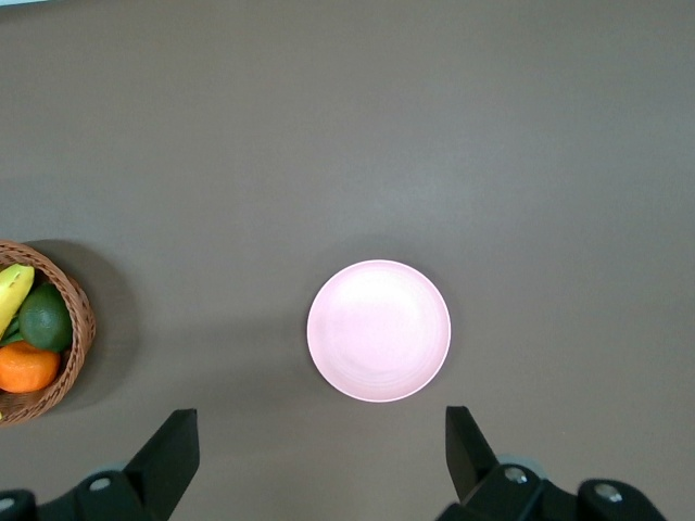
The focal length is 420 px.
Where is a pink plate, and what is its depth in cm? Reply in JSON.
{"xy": [380, 326], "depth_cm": 59.4}
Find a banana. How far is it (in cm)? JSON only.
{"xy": [15, 277], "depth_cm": 51.6}
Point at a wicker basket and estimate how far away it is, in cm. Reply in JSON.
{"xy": [17, 407], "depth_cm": 54.5}
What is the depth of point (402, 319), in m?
0.593
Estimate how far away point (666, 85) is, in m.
0.581
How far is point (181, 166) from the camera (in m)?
0.595
